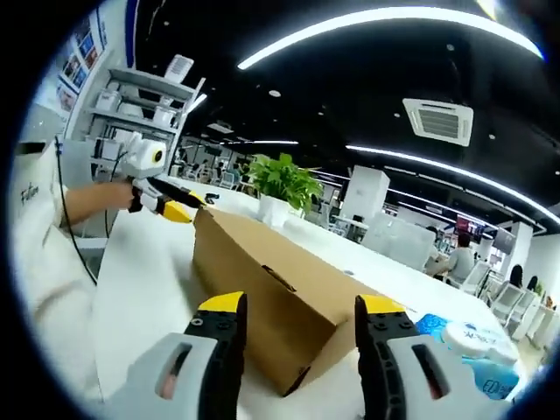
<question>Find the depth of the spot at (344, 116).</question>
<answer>118.1 in or so.</answer>
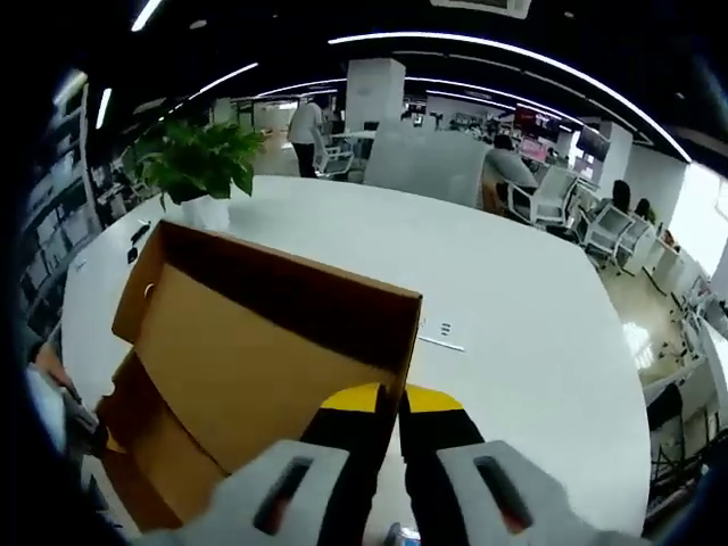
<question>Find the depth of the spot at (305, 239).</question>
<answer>21.3 in or so.</answer>
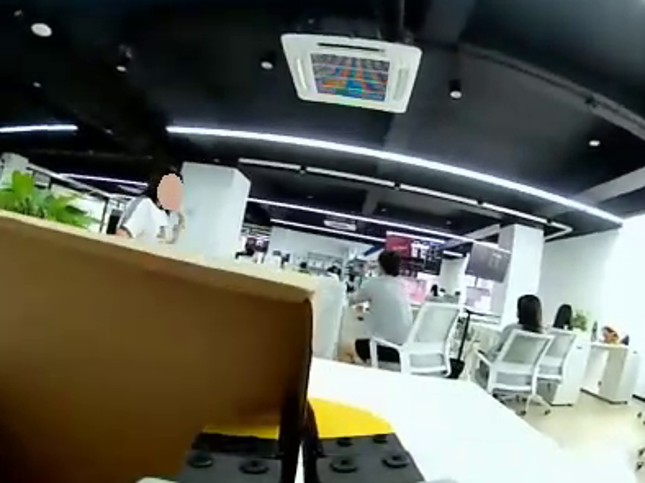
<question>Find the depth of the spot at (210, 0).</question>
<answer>74.8 in or so.</answer>
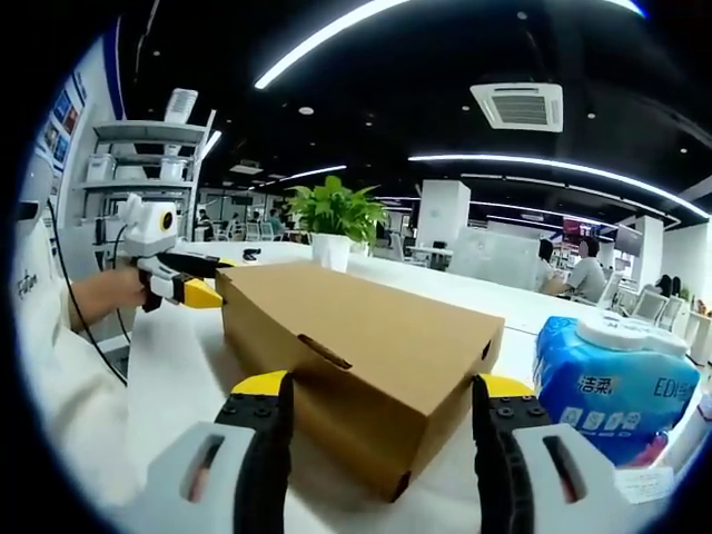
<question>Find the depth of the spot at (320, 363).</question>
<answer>4.1 in or so.</answer>
